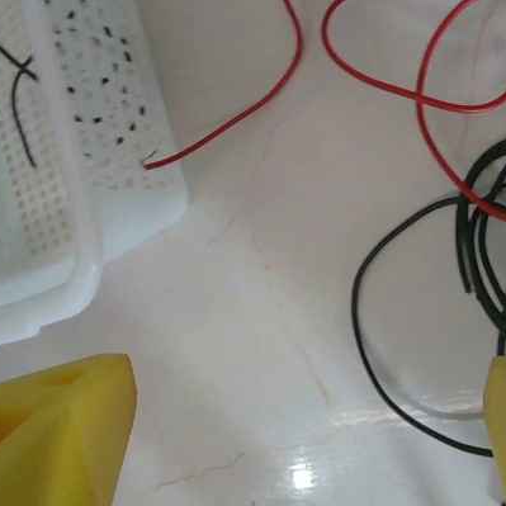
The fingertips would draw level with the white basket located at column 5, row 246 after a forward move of 0.258 m.
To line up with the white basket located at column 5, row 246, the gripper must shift left.
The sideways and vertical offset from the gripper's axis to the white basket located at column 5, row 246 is 0.236 m to the left and 0.133 m down.
